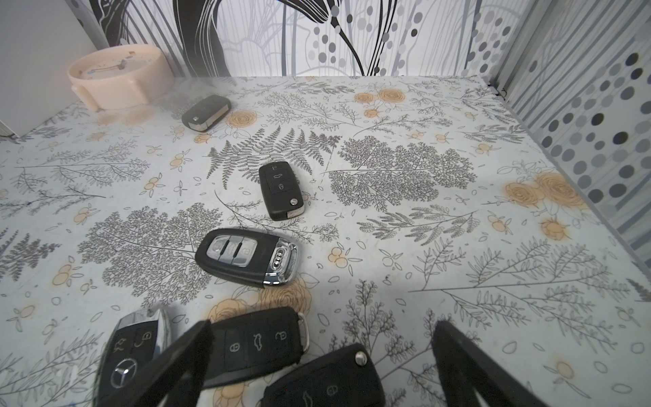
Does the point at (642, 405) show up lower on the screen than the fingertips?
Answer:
yes
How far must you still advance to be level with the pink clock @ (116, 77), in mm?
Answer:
278
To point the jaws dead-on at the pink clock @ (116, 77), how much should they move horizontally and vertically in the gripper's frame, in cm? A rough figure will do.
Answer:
28 to the left / 9 up
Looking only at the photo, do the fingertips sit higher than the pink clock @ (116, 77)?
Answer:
no
